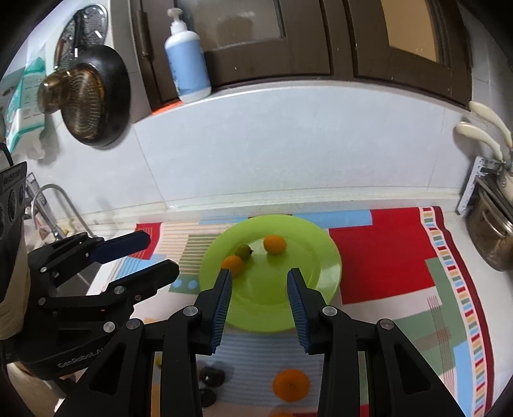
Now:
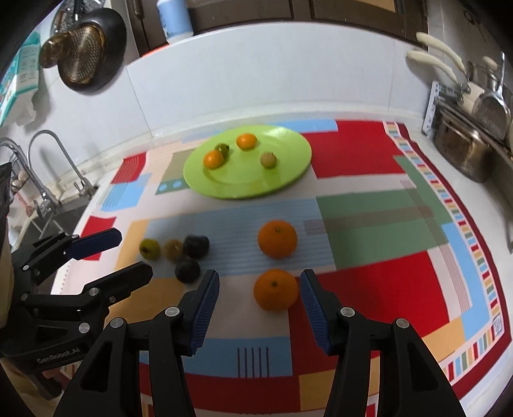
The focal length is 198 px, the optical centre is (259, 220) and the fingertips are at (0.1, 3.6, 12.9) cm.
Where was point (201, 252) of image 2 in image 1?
[217, 382]
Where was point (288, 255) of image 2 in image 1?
[299, 399]
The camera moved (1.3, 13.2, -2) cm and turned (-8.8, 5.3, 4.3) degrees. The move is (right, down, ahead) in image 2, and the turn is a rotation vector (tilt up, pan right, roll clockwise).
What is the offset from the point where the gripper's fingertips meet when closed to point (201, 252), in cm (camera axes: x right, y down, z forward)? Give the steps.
Match in image 1: (217, 382)
Lens distortion: too large to triangulate
Depth by eye ≈ 21.0 cm
Right of the camera ≈ -6.5 cm
Down from the camera ≈ 3.5 cm
Offset = (right, down, depth) - fingertips = (-6.5, 3.5, 21.0) - (0.1, 3.6, 12.9) = (-6.6, -0.1, 8.1) cm
Between the fingers? no
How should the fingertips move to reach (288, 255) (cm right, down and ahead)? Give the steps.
Match in image 1: (299, 399)
Lens distortion: too large to triangulate
Depth by eye ≈ 19.8 cm
Right of the camera = (x - centre x) · depth / focal length = (288 - 259) · 19.8 / 198 = 2.9 cm
Down from the camera = (y - centre y) · depth / focal length = (255 - 220) · 19.8 / 198 = 3.5 cm
Offset = (right, down, depth) - fingertips = (2.9, 3.5, 19.8) - (0.1, 3.6, 12.9) = (2.8, -0.1, 6.9) cm
Between the fingers? no
